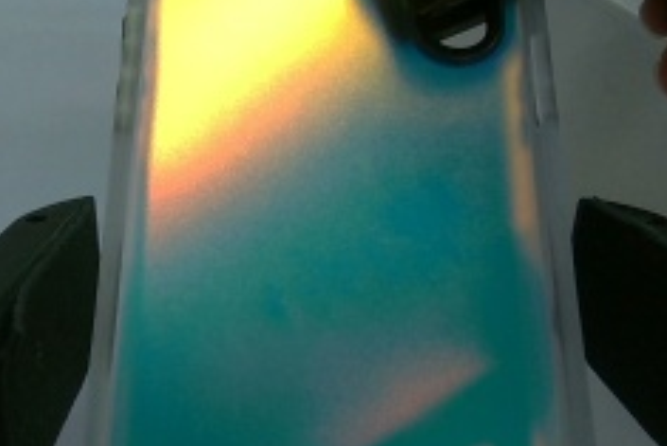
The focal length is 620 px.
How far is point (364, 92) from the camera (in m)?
0.101
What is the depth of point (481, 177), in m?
0.094
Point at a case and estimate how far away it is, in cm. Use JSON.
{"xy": [339, 370], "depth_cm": 8.2}
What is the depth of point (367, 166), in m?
0.095
